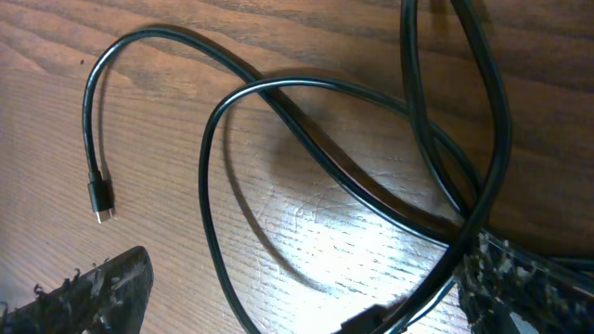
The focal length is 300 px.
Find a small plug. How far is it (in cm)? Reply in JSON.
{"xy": [102, 202], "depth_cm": 18.1}
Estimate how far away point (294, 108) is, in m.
0.126
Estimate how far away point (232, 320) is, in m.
0.159
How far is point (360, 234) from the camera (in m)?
0.122
